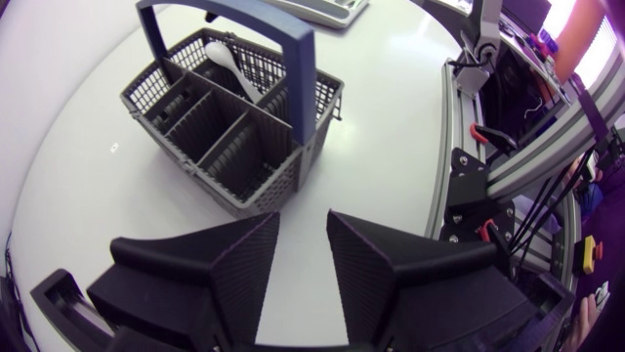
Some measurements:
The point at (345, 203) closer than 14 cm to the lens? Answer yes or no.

No.

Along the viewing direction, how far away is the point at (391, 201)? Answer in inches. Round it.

Roughly 11 in.

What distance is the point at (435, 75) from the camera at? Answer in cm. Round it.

Roughly 41 cm.

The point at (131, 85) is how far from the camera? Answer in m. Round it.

Roughly 0.21 m.

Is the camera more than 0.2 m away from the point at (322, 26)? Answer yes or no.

Yes.

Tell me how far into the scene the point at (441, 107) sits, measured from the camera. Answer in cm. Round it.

Roughly 37 cm.

